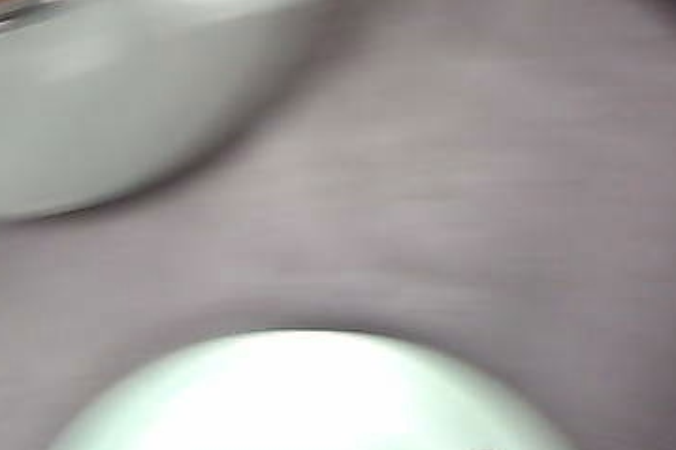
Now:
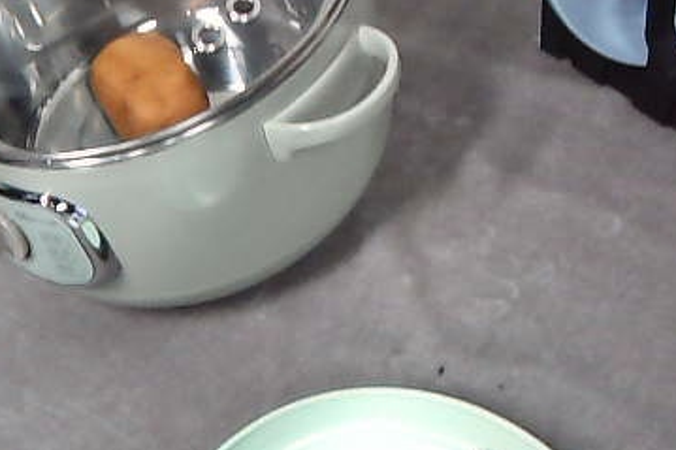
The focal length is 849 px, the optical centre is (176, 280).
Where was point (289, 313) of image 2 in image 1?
[164, 221]
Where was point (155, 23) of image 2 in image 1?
out of view
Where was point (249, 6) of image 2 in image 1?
out of view
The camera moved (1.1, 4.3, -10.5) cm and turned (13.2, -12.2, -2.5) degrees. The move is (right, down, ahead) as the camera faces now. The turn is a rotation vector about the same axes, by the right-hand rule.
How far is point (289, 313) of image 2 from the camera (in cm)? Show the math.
In image 1: (164, 221)
Lens distortion: small
Corrected for the turn = (164, 221) rotated by (-13.2, 12.2, 2.5) degrees = (347, 423)
Shift in y = 423 − 313 = 110 px
Pixels from centre = 423 − 280 = 143 px
Depth = (focal length × move down − pixels from centre × move ahead) / shift = (849 × 4.3 − 143 × (-10.5)) / 110 = (3650.7 − (-1501.5)) / 110 = 5152.2 / 110 = 46.8 cm
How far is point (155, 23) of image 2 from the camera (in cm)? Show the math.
In image 1: out of view, so can't triangulate
Depth by eye ≈ 54.1 cm
